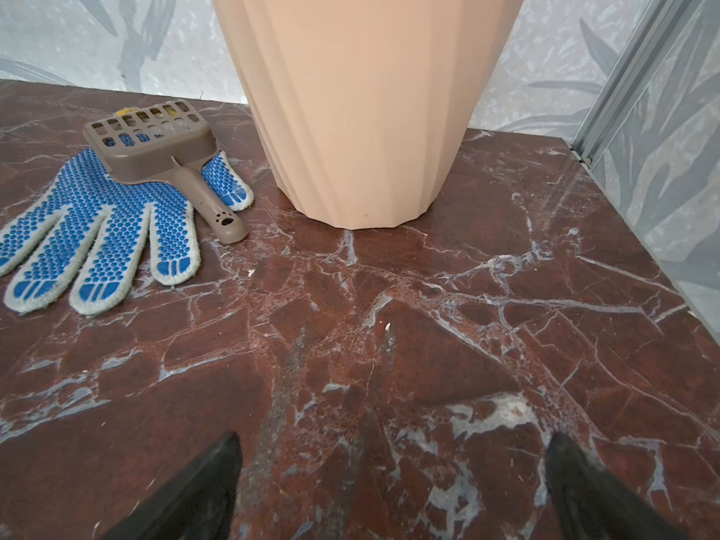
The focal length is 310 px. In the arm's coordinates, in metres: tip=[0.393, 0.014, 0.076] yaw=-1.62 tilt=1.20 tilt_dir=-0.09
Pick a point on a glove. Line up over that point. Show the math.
Glove: pixel (87, 210)
Where the gripper would land: (371, 489)
Offset right in the image ~ -0.212 m
Offset up in the image ~ 0.157 m
Image right, in the arm's axes = (cos(yaw), sin(yaw)) = (cos(-1.62), sin(-1.62)) = (-0.049, -0.999)
Image up, in the arm's axes = (-sin(yaw), cos(yaw)) = (0.999, -0.049)
Move = offset right * image right + offset up * image up = -0.212 * (-0.049, -0.999) + 0.157 * (0.999, -0.049) = (0.167, 0.204) m
New position = tip + move = (0.393, 0.014) + (0.167, 0.204) = (0.560, 0.218) m
Distance to move = sqrt(0.167**2 + 0.204**2) = 0.264 m
Lined up already (within 0.02 m)? 0.264 >= 0.02, so no
